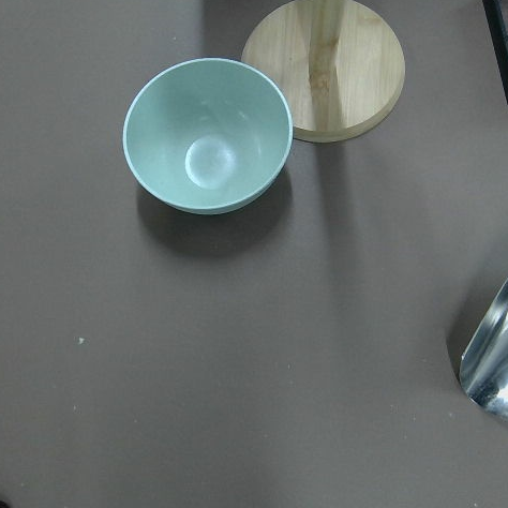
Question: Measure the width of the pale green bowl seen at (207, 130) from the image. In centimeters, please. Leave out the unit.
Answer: 12.9

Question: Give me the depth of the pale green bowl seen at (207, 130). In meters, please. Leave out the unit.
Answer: 0.437

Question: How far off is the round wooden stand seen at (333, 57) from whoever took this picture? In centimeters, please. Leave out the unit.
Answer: 43.1

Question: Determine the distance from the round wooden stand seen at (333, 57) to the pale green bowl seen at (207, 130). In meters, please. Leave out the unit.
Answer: 0.127

